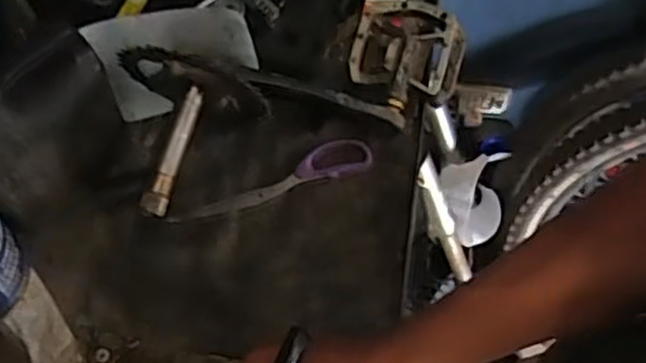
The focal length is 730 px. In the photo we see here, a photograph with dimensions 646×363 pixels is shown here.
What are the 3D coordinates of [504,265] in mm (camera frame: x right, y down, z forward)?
(108, 50, 435)

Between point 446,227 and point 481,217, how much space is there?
0.350 feet

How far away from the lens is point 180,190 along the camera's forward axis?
2.206 ft

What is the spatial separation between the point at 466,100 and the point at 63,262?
870 mm

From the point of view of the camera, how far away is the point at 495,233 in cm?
122.3

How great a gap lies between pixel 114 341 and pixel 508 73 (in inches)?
35.40

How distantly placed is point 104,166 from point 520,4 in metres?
0.730

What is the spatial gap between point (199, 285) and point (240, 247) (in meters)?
0.047

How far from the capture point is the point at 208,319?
2.000ft

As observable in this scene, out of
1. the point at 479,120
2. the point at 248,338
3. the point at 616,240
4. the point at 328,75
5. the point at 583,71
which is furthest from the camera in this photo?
the point at 479,120

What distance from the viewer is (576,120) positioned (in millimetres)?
1103

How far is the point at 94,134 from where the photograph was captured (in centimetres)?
63.5

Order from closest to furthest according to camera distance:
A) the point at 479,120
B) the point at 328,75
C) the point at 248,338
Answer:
the point at 248,338, the point at 328,75, the point at 479,120

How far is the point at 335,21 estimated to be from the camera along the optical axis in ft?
2.371

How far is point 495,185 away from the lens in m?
1.197

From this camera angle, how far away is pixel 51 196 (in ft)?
2.038

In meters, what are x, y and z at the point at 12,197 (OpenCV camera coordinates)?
(-0.252, 0.013, 0.593)

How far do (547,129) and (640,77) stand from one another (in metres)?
0.157

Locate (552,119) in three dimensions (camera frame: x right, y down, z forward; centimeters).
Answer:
(35.2, -9.5, 111.8)

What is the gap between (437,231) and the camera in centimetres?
117.5

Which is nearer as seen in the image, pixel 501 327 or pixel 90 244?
pixel 501 327

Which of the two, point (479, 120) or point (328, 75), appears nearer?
point (328, 75)

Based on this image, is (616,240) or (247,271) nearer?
(616,240)
